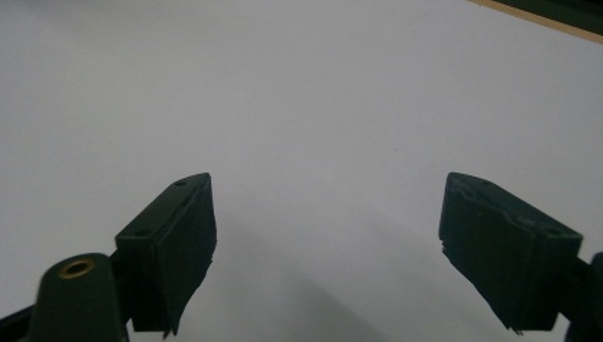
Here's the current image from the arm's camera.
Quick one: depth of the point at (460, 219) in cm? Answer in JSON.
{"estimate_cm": 8.6}
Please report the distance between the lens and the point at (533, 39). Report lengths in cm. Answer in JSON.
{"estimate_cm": 32.8}
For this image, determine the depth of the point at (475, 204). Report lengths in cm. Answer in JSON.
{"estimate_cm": 8.0}
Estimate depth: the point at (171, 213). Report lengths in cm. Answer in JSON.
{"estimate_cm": 6.9}
